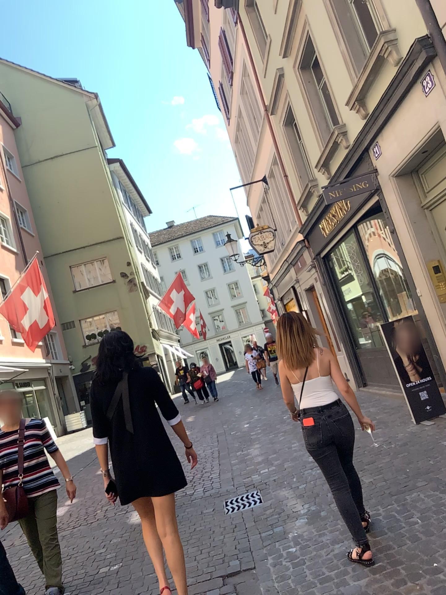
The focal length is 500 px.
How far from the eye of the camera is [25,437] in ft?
12.3

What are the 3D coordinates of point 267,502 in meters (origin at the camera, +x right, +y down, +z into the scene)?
(0.39, 1.85, 4.47)

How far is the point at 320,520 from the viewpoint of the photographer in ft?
12.3

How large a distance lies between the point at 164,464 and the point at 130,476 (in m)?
0.21

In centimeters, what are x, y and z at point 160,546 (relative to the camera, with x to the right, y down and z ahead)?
(-38, 151, 301)

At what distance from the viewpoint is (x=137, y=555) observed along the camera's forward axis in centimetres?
416

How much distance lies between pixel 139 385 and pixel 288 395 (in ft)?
3.22

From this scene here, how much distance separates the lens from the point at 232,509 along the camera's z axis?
4.52m

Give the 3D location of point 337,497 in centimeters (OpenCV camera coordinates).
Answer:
(70, 124, 307)

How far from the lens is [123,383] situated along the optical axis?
2.94 m

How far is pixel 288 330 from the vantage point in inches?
127

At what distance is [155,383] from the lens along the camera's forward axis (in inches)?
122

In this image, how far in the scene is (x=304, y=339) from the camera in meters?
3.20

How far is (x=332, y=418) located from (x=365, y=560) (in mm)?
811

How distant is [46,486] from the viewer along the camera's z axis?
3699mm

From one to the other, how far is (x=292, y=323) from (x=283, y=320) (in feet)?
0.21

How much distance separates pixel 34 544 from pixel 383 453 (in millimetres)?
3208
